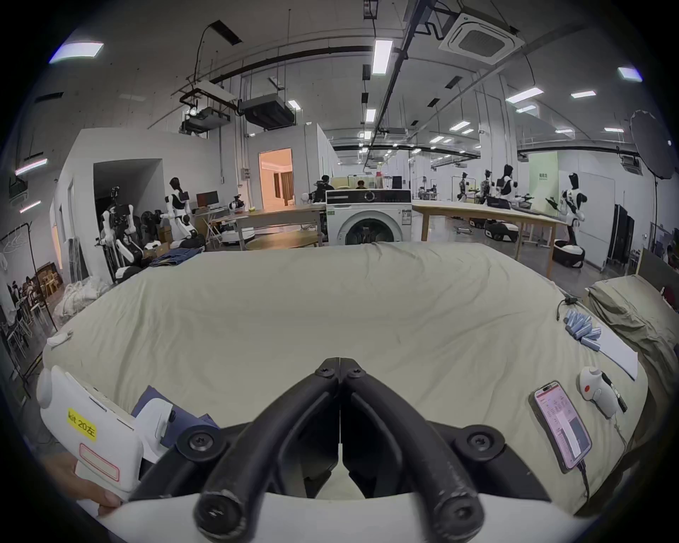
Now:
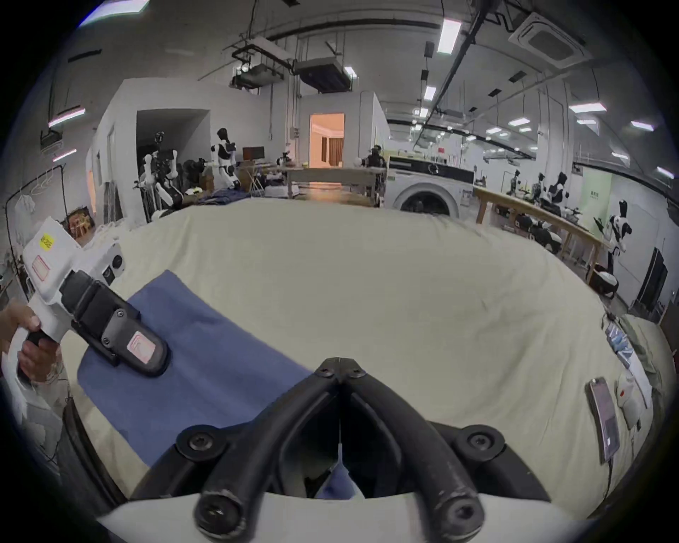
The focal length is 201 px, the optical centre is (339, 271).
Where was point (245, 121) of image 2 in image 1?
[196, 166]
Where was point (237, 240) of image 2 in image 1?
[184, 306]
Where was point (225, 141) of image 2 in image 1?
[178, 191]
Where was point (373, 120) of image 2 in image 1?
[319, 151]
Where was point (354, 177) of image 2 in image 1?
[300, 216]
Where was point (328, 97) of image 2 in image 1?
[274, 133]
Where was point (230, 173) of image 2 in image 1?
[186, 222]
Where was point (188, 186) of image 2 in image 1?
[147, 240]
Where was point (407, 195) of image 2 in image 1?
[349, 226]
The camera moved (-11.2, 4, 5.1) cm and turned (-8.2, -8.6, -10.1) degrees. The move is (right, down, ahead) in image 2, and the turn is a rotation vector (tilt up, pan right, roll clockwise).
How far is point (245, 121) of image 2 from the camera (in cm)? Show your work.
Same point in image 1: (196, 166)
Lens distortion: too large to triangulate
Estimated depth: about 415.0 cm
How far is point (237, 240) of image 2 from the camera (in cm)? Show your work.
Same point in image 1: (184, 306)
Lens distortion: too large to triangulate
Estimated depth: about 49.8 cm
